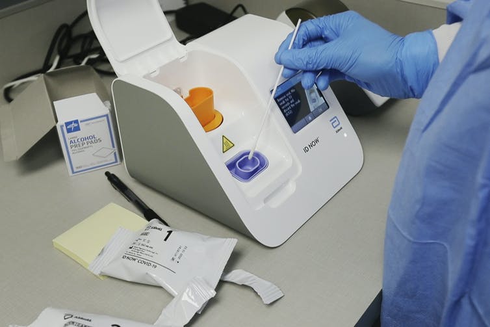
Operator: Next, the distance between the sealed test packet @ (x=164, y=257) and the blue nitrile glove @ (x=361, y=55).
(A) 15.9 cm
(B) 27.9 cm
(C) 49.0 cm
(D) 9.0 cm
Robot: B
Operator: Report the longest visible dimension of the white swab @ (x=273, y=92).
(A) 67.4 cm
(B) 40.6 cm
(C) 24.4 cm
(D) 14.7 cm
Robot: D
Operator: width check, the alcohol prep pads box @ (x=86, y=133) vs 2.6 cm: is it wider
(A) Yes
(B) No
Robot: A
